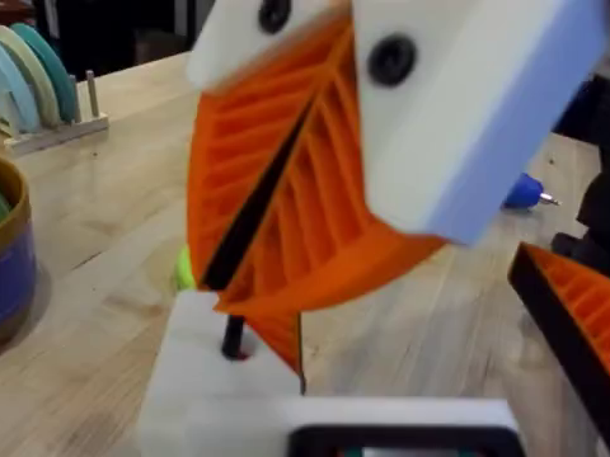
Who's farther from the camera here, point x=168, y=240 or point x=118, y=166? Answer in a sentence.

Point x=118, y=166 is deeper.

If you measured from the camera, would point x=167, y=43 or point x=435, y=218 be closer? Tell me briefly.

point x=435, y=218

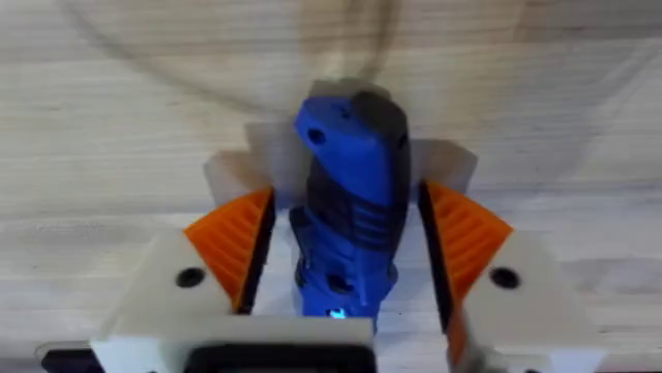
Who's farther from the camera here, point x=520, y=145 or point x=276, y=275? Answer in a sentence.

Point x=276, y=275 is deeper.

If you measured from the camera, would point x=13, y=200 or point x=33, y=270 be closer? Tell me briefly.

point x=13, y=200

